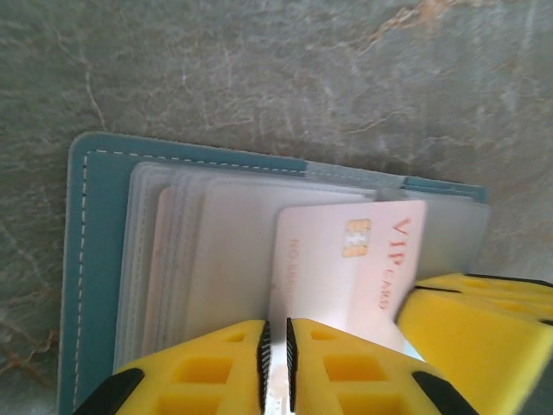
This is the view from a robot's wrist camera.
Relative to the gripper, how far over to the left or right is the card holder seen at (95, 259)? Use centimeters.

Left 3.9 cm.

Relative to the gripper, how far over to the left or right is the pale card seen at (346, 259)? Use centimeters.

Right 2.0 cm.

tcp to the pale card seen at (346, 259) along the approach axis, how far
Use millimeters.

13 mm.

